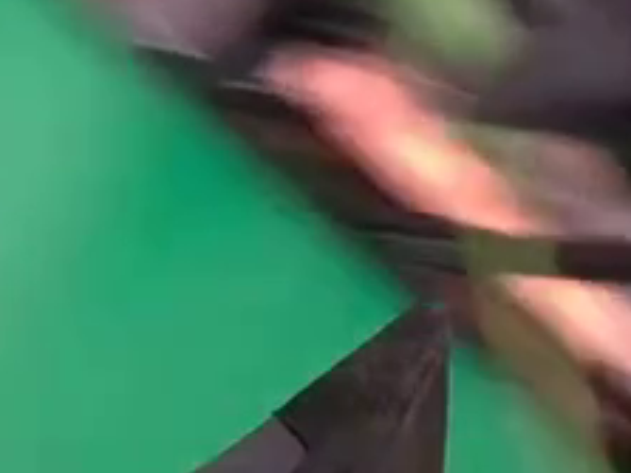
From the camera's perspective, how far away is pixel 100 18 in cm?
55.6

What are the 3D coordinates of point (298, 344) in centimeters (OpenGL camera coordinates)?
(-0.7, -5.8, -51.0)

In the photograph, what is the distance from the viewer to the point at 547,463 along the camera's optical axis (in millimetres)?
575

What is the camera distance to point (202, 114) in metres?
0.571

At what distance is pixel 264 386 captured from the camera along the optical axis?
1.568ft

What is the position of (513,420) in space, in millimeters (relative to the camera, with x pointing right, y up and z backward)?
(128, -117, -580)

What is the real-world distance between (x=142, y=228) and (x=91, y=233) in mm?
29

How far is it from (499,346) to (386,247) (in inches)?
4.19

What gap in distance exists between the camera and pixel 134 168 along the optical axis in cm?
51.3

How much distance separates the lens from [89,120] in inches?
20.21

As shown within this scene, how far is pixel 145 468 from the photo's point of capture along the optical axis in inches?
16.31

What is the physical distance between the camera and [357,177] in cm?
59.3

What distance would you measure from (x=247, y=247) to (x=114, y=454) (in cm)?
15.4

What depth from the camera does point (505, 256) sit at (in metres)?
0.542

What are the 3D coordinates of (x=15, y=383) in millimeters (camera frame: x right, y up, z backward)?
(-121, -60, -403)
